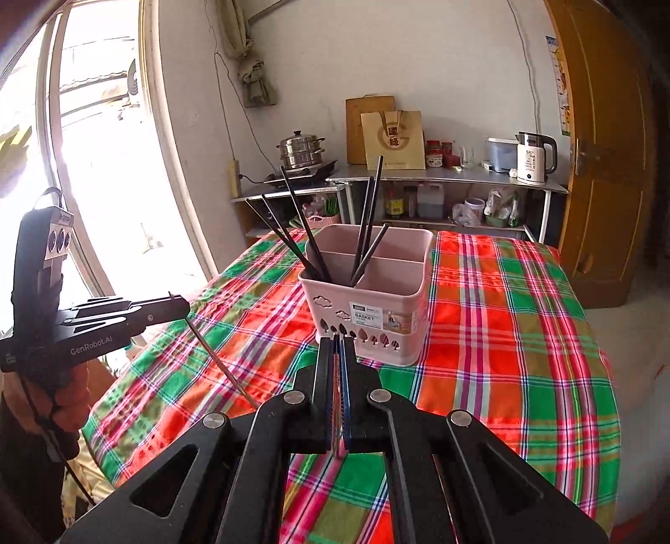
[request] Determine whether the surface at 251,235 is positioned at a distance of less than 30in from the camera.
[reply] No
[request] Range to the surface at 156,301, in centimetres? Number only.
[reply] 16.7
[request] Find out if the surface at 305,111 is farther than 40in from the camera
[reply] Yes
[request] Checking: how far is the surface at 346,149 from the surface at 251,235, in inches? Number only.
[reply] 33.1
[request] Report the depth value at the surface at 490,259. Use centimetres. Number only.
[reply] 45.9
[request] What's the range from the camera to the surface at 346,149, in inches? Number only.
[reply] 60.1
